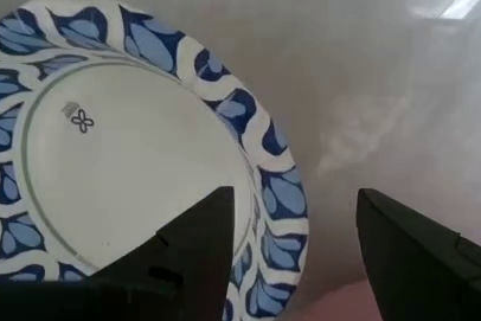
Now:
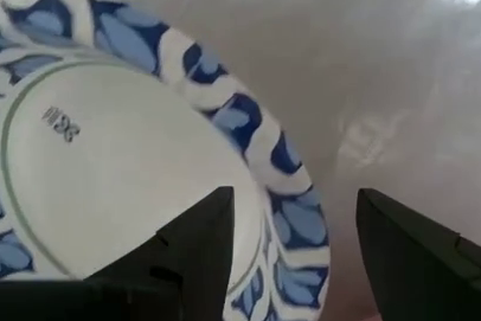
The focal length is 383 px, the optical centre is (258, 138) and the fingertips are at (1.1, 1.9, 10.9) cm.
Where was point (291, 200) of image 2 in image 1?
[277, 176]
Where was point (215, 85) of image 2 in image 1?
[219, 82]
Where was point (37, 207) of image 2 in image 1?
[50, 192]
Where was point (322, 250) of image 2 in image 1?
[302, 220]
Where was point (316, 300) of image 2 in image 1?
[297, 263]
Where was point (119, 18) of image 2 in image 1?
[145, 27]
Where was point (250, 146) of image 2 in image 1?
[245, 132]
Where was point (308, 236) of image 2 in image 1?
[291, 207]
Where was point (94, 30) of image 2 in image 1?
[124, 35]
